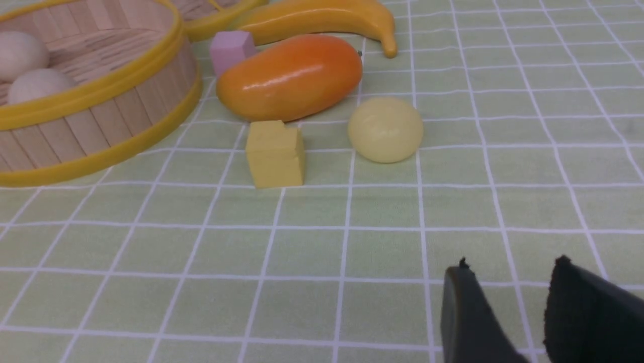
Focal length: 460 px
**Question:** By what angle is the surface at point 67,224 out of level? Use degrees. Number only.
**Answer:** 0

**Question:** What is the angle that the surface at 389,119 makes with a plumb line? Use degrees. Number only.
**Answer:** 65

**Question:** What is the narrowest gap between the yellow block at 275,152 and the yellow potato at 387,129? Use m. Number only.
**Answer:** 0.035

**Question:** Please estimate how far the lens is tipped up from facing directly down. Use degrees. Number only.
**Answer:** 48

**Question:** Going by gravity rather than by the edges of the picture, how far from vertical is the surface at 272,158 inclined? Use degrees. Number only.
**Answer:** 0

